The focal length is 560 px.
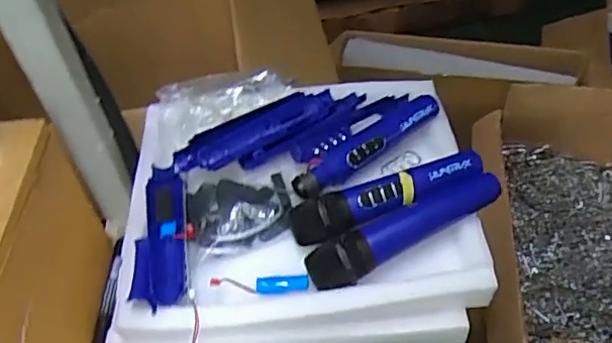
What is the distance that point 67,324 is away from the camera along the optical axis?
55.9 centimetres

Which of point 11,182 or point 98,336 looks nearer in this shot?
point 11,182

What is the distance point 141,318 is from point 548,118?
32.03 inches

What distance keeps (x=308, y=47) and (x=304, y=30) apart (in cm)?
4.8

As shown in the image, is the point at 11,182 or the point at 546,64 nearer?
the point at 11,182

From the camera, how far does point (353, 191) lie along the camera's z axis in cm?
56.1

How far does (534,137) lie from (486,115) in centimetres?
11.8

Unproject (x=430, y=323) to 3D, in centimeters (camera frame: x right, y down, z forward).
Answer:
(11.9, 14.5, 53.7)

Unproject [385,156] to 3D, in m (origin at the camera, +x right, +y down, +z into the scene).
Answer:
(0.087, -0.016, 0.620)

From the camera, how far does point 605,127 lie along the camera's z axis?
1.008 metres

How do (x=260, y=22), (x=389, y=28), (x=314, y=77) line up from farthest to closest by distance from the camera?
(x=389, y=28) → (x=314, y=77) → (x=260, y=22)

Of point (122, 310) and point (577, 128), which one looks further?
point (577, 128)

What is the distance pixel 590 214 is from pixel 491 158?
0.705 feet

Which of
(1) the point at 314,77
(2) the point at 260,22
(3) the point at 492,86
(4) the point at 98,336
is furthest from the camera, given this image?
(1) the point at 314,77

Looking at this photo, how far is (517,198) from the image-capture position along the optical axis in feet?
3.429

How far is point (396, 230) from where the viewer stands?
1.766 ft

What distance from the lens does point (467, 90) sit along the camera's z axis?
3.350 ft

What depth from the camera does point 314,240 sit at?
0.556 m

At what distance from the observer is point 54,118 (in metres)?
0.575

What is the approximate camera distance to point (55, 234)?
1.761 ft

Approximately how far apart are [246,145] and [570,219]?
694 mm

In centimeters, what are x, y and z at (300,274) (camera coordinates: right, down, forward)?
(-0.6, 10.3, 55.8)

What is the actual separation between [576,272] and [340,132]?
0.594 m
